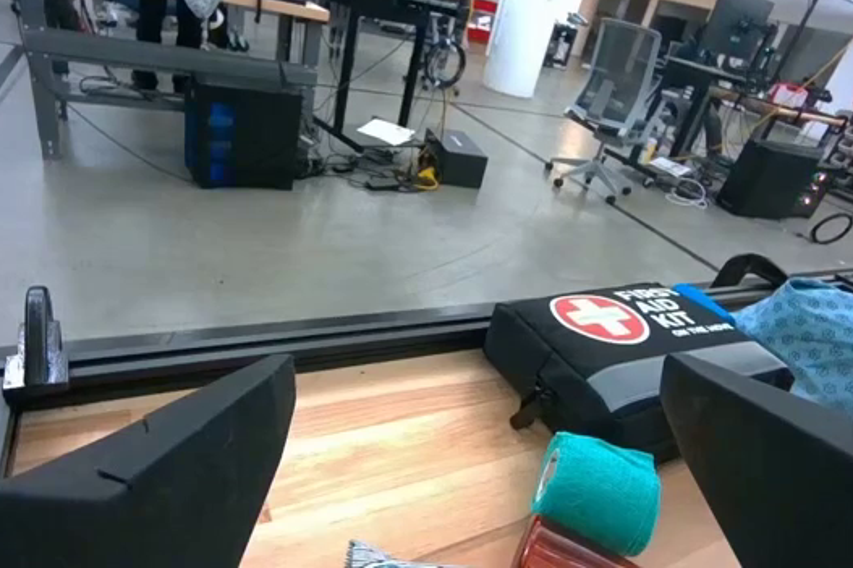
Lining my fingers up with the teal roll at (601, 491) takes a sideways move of 6.9 centimetres to the right.
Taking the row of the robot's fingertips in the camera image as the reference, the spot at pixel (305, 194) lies above it.
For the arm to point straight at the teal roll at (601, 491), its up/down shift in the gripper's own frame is 12.5 centimetres down.
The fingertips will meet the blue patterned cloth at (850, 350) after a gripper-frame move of 32.3 centimetres to the right, 13.9 centimetres down and 27.8 centimetres forward.
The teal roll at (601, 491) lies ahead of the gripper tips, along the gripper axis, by 10.6 centimetres.
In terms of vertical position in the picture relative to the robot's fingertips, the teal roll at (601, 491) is further down.
